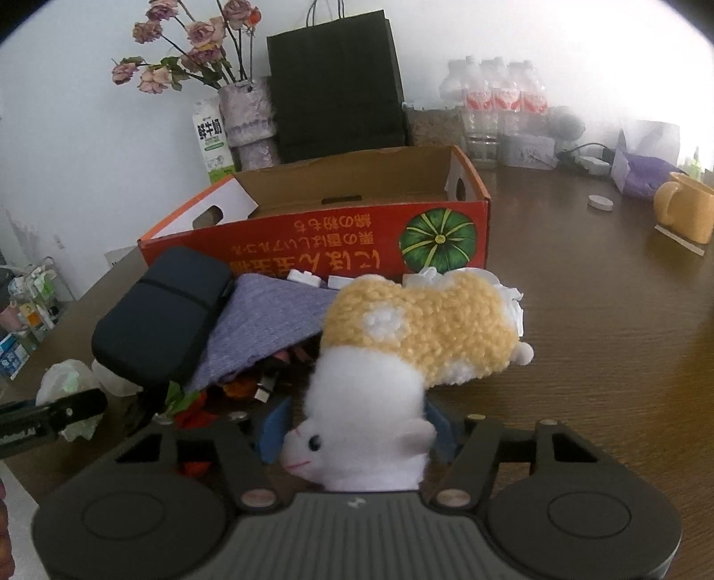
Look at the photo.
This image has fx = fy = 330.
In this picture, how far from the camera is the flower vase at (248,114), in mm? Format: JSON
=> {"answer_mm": 581}
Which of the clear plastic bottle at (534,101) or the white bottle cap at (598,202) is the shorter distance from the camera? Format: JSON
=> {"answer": "white bottle cap"}
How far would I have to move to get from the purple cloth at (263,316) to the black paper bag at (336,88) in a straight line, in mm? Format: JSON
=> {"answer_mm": 547}
